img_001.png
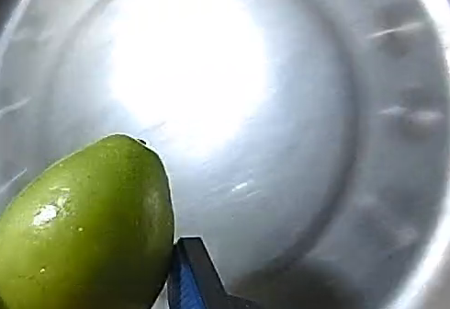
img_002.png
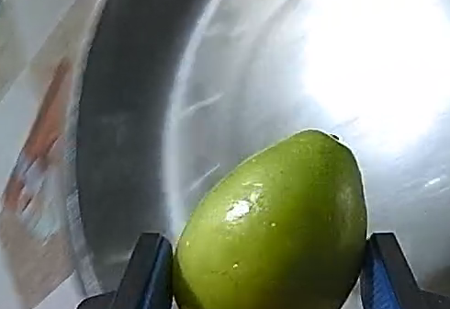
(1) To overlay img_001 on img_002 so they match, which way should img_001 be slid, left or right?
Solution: right
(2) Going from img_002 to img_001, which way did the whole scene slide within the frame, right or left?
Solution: left
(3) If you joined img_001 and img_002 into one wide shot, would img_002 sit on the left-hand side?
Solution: yes
